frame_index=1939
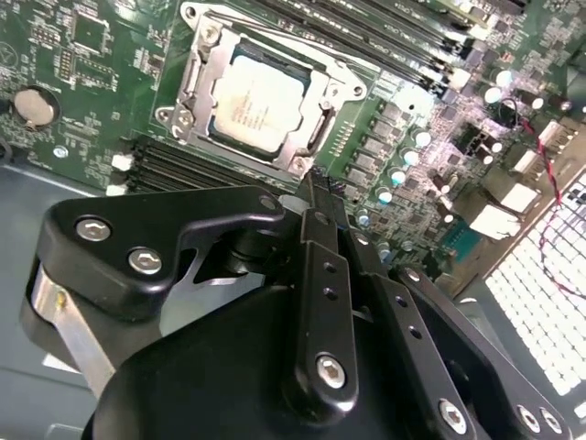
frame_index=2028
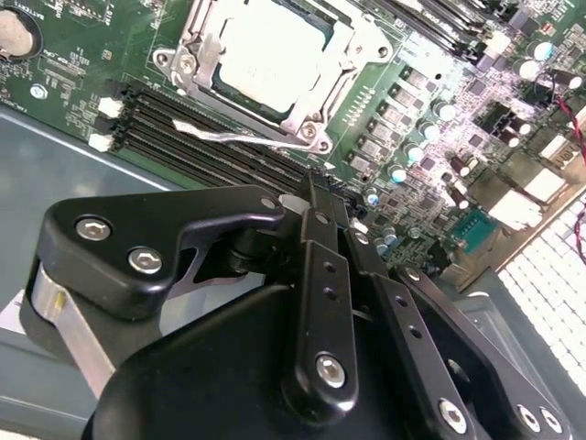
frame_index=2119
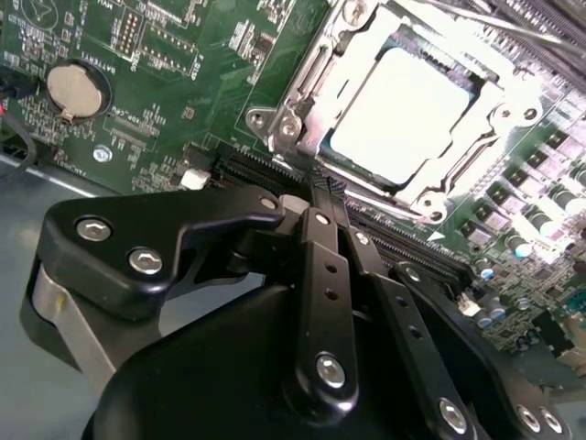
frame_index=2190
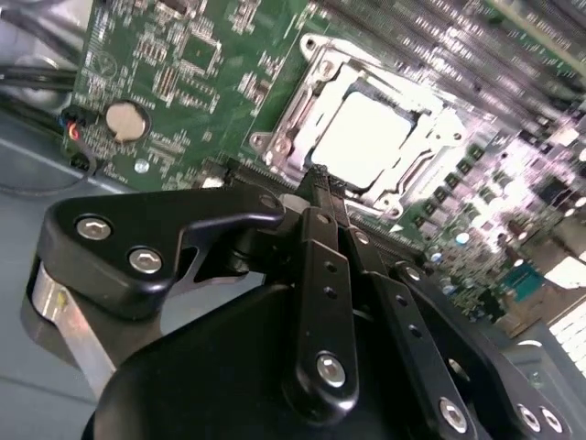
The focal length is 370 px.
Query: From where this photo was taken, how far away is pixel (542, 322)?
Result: About 23.0 cm.
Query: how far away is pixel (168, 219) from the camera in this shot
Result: About 8.5 cm.
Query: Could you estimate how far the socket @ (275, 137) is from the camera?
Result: About 19.5 cm.
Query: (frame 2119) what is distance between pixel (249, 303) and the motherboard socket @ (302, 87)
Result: About 8.8 cm.
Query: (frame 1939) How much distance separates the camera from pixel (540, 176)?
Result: About 20.5 cm.
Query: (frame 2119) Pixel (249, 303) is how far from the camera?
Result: About 7.9 cm.
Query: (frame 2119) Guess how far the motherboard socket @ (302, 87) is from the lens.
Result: About 13.4 cm.
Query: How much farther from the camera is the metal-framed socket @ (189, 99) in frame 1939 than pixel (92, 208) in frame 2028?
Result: 12.1 cm.
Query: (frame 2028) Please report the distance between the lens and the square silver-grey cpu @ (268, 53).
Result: About 17.1 cm.
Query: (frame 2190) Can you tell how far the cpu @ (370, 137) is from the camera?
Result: About 19.1 cm.
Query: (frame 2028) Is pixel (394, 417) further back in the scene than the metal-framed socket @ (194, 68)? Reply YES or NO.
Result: NO.
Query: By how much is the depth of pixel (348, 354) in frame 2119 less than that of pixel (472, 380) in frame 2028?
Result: 2.1 cm.
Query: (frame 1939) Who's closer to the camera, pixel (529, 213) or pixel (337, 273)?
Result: Pixel (337, 273).
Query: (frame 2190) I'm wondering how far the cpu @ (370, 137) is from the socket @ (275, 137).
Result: About 5.0 cm.
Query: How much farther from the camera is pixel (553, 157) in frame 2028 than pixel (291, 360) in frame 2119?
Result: 12.7 cm.
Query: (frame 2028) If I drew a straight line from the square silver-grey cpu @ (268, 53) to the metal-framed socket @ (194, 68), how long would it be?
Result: About 3.7 cm.
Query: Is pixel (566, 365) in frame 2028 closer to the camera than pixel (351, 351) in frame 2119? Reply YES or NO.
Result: NO.
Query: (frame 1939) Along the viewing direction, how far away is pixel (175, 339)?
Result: About 6.4 cm.
